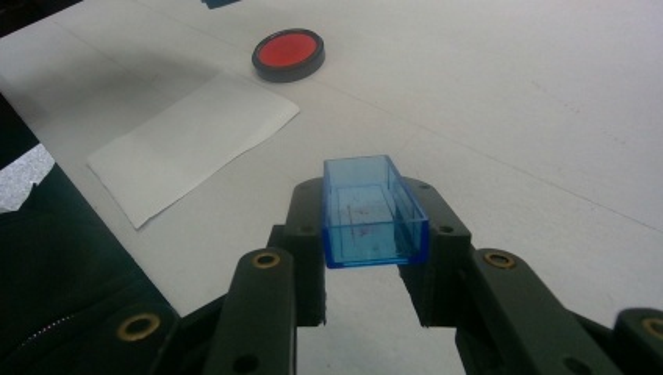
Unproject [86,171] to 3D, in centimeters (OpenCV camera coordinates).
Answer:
(-20.1, -1.3, 27.7)

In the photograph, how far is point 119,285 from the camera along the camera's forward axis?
231 millimetres

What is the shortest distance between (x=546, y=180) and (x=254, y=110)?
8.79 inches

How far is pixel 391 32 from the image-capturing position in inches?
12.94

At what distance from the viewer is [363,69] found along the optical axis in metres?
0.300

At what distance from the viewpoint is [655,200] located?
18.9cm

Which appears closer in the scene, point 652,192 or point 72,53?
point 652,192

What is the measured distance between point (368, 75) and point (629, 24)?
8.71 inches

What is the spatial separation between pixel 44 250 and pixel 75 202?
0.055 meters

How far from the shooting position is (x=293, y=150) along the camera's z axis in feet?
0.838

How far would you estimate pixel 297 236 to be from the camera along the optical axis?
76 mm

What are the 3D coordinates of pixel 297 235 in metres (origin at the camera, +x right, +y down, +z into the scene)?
(-0.007, 0.011, 0.077)

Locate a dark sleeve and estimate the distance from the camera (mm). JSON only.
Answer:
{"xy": [49, 258], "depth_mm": 244}

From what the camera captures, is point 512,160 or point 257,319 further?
point 512,160

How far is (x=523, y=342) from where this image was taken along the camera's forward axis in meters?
0.050

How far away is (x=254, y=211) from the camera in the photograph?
0.228 m

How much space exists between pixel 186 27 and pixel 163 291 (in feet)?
1.076

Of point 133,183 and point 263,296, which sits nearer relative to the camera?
point 263,296

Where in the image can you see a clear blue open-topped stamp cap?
(372, 213)
